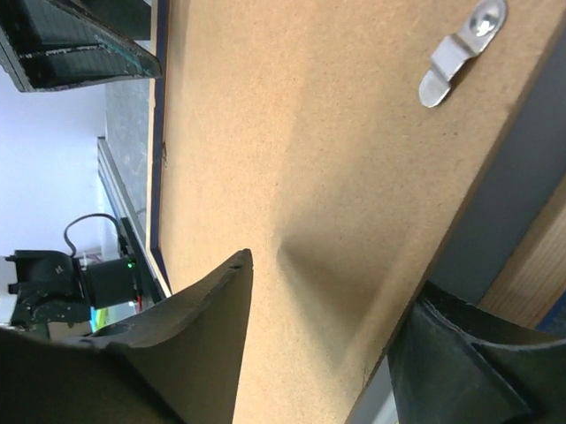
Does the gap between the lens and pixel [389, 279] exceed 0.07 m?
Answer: yes
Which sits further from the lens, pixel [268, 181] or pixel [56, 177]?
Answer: Pixel [56, 177] is farther.
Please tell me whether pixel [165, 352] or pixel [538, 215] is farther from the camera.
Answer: pixel [538, 215]
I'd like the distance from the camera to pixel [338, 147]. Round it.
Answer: 0.13 m, roughly.
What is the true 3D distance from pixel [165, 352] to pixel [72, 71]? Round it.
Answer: 0.27 m
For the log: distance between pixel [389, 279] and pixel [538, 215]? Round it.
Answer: Looks like 0.05 m.
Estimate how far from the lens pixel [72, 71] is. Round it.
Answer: Roughly 0.27 m.
